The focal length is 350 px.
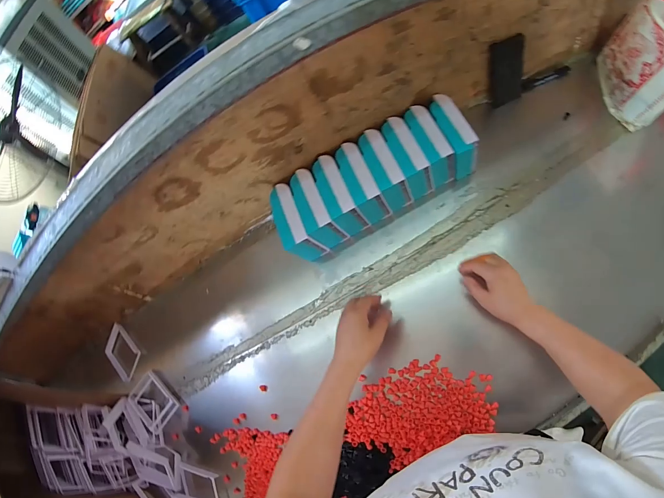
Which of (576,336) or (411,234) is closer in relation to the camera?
(576,336)

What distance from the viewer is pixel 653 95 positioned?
1.235ft

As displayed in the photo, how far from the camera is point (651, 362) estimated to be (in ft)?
2.746

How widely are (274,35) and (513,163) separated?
1.587 ft

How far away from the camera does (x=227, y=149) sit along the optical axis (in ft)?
1.578

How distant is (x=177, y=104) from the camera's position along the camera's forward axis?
1.204ft

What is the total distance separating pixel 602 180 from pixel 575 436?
472mm

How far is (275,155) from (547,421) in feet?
2.039

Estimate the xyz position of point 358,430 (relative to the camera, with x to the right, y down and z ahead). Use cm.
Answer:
(3.1, 31.0, 53.7)

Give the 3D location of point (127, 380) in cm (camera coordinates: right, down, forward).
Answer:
(-55.6, 34.6, 75.1)

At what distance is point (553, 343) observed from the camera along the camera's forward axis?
14.75 inches

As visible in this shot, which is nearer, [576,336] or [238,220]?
[576,336]

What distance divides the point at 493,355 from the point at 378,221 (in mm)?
431

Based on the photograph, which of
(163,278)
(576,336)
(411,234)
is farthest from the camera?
(163,278)

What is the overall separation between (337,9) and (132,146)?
0.304 metres

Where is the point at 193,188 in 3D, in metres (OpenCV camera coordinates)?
(-0.226, -0.091, 0.524)

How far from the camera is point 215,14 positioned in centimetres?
207.9

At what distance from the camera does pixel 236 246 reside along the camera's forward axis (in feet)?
2.418

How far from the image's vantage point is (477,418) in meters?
0.477

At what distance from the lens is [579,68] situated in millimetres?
543

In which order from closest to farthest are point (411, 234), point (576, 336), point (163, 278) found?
point (576, 336)
point (411, 234)
point (163, 278)

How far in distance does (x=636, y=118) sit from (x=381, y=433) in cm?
78.1
